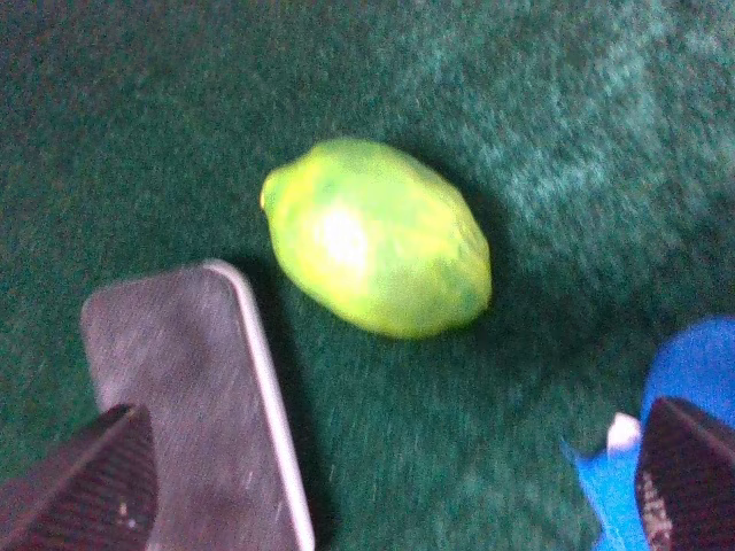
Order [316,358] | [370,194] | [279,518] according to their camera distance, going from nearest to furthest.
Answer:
[370,194]
[279,518]
[316,358]

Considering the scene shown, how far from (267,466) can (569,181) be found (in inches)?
6.43

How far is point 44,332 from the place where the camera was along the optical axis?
0.28m

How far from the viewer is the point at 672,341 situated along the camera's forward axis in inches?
10.87

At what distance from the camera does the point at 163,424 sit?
0.25m

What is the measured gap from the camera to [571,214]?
28.6 cm

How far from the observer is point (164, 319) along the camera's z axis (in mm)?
250

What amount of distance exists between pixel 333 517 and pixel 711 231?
0.620 feet

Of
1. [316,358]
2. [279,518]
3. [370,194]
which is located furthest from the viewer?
[316,358]

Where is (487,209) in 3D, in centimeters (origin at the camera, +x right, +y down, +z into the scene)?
(5.0, -2.6, 28.6)

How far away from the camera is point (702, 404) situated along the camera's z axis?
0.858ft

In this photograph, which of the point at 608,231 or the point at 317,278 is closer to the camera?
the point at 317,278

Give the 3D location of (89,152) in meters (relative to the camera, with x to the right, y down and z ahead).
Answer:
(-0.112, -0.048, 0.285)

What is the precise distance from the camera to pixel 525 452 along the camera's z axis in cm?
27.6

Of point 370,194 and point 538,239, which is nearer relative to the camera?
point 370,194

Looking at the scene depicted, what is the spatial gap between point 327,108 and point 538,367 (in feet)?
0.44

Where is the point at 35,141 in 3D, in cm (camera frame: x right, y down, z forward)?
(-13.4, -5.3, 28.6)

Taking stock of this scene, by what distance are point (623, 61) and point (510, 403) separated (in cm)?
14.9

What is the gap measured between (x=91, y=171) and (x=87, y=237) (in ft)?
0.09

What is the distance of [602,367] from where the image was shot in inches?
10.98

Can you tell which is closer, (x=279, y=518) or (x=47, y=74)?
(x=279, y=518)

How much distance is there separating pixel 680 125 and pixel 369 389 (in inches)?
6.59

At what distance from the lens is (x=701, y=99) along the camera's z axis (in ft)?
0.96
